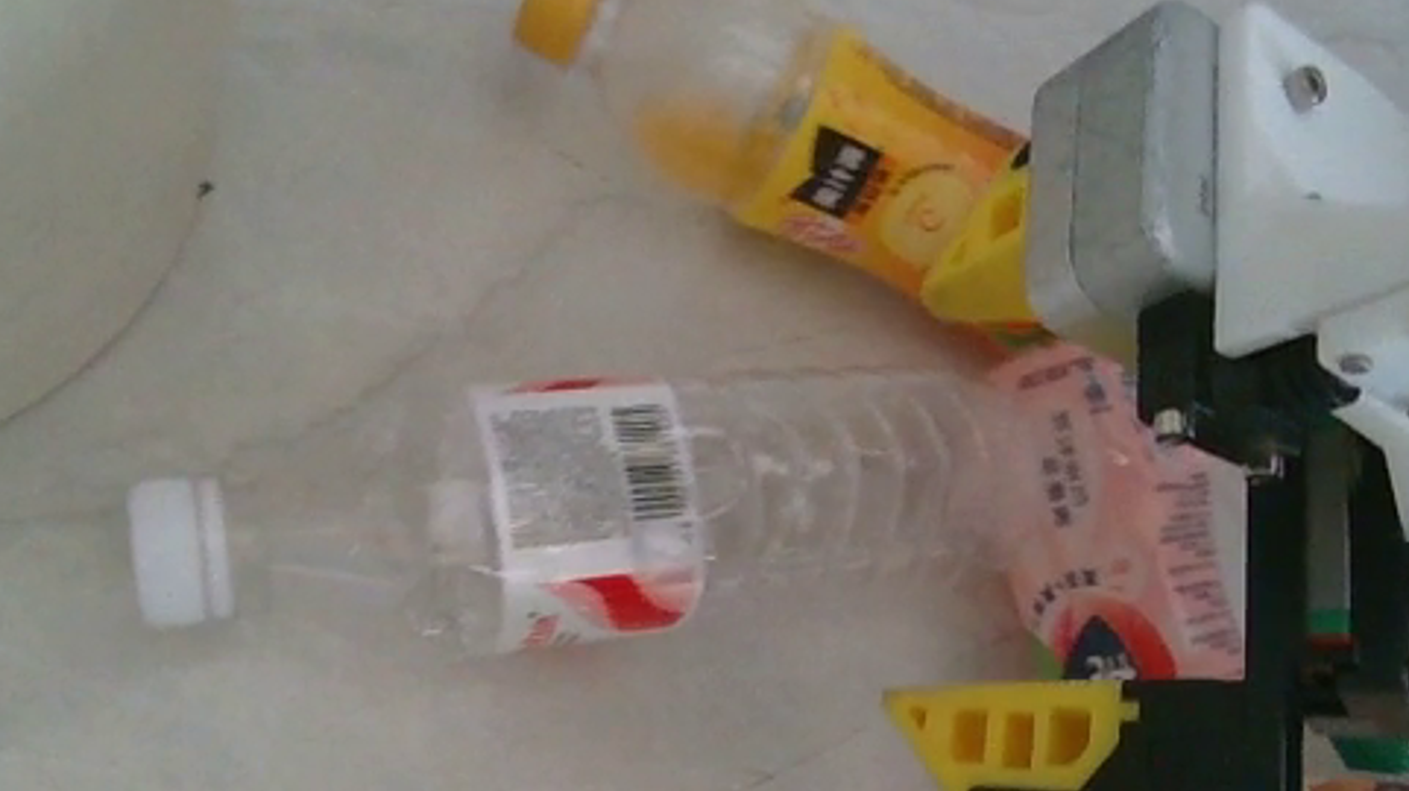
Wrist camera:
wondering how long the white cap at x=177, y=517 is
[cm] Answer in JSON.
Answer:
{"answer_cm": 3.1}
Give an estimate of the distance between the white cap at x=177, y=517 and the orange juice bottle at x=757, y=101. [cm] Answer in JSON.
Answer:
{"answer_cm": 19.2}
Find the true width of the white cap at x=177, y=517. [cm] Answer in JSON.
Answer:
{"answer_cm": 1.8}
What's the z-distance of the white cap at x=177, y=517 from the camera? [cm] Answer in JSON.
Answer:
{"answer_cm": 23.9}
